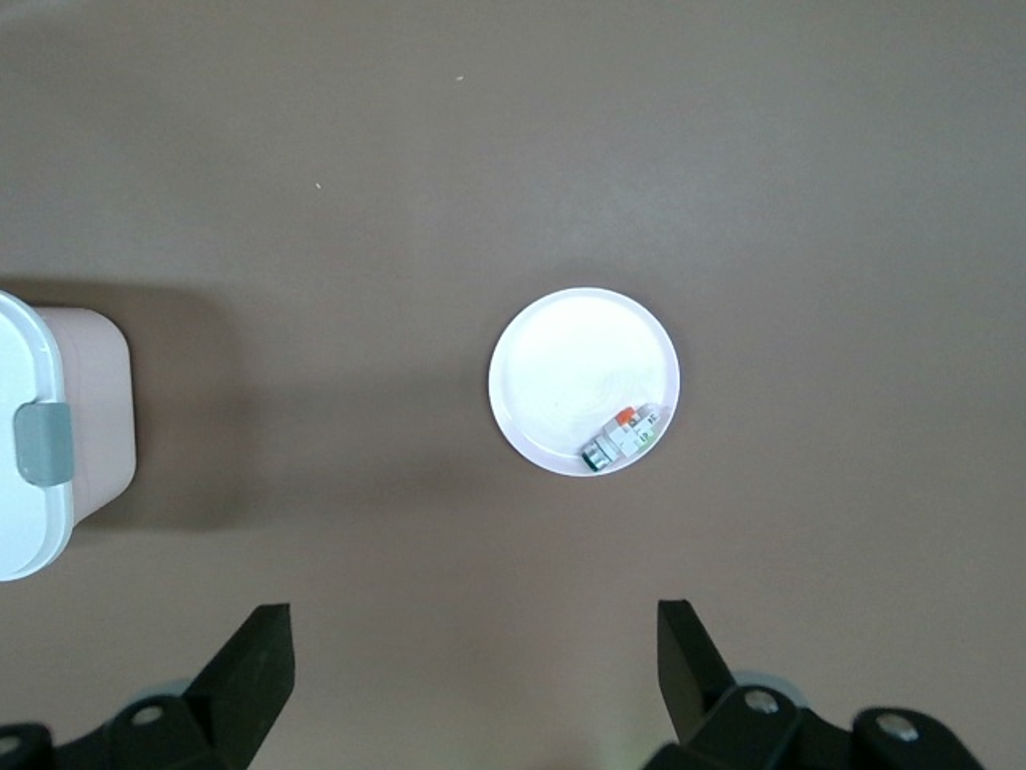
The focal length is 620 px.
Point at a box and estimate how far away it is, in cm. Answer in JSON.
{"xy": [32, 435], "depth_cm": 47.3}
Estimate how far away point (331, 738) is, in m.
0.685
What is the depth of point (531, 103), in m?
0.573
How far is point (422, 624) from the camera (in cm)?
66.0
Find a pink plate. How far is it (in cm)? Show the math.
Position in the image: (565, 369)
Edges: (488, 381), (680, 381)
Apparent size = 680 - 488 = 192 px
True size ~ 18.7 cm
Distance from the camera = focal length * true size / apparent size = 620 * 18.7 / 192 = 60.4 cm
